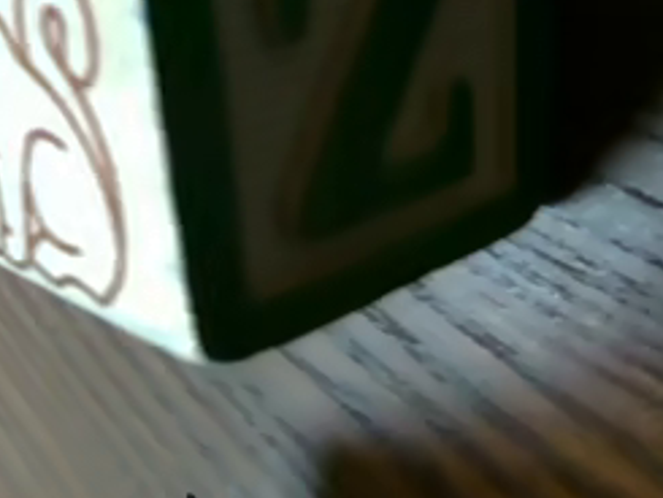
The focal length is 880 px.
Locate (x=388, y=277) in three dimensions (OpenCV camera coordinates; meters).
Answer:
(0.003, 0.002, 0.052)

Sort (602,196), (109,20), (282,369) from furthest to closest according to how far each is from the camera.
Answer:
1. (282,369)
2. (602,196)
3. (109,20)

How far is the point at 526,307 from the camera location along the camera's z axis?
0.067 meters

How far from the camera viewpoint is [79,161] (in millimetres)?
46

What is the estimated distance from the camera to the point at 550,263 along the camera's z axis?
6.4 centimetres

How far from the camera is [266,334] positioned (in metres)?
0.047

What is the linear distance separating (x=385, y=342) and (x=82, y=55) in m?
0.044

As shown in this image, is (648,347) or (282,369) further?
(282,369)

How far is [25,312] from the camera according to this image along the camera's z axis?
0.462ft

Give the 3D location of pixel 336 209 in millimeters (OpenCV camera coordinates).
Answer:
(0, -2, 48)

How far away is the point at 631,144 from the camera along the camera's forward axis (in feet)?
0.187

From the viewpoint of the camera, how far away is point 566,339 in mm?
65

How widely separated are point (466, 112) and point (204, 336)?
0.021 m

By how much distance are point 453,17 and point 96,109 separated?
2.1cm

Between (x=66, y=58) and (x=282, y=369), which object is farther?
(x=282, y=369)

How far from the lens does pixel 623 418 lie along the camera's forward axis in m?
0.064

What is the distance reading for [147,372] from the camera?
0.377ft

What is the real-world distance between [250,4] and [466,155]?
1.8 centimetres

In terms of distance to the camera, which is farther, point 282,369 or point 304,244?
point 282,369

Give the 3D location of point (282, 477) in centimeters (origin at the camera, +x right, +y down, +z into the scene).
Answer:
(-0.6, 2.5, 9.9)

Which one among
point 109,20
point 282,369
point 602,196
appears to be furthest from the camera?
point 282,369

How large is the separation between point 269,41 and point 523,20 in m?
0.019
